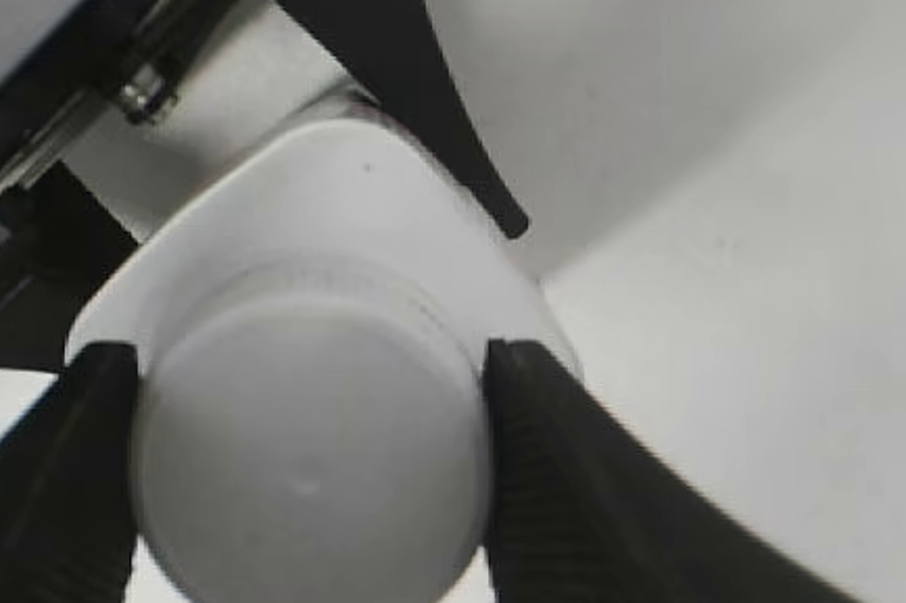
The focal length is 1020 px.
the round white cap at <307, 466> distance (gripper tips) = 0.8 inches
